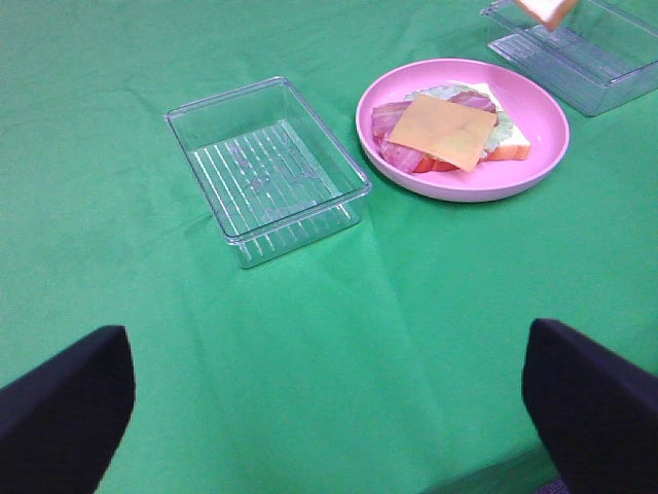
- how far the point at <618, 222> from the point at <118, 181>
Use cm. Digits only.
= 47.8
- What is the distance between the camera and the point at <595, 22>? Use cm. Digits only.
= 67.0
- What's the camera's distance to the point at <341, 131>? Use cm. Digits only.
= 55.7
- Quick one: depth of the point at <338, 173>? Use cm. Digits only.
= 49.2
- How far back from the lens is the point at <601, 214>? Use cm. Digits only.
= 46.9
